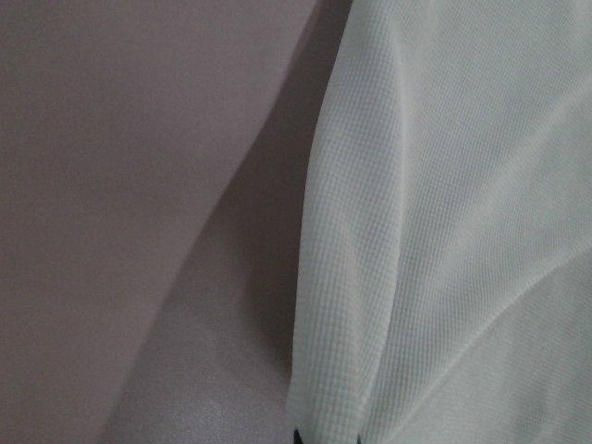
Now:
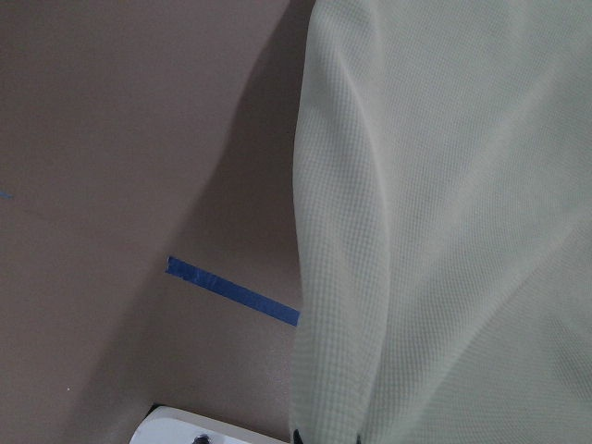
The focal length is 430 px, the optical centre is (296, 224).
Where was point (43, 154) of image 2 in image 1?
out of view
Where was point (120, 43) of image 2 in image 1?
out of view
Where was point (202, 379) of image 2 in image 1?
out of view
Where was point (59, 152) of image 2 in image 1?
out of view
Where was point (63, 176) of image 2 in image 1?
out of view
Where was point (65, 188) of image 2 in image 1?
out of view
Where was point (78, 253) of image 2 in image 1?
out of view
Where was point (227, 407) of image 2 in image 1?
out of view
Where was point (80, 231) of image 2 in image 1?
out of view
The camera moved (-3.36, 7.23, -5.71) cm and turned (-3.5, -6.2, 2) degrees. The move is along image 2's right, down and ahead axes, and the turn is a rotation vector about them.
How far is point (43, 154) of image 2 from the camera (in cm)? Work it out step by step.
In image 1: out of view, so can't triangulate
Depth ≈ 23.3 cm
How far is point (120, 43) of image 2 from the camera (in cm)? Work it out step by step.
In image 1: out of view, so can't triangulate
Depth ≈ 23.3 cm
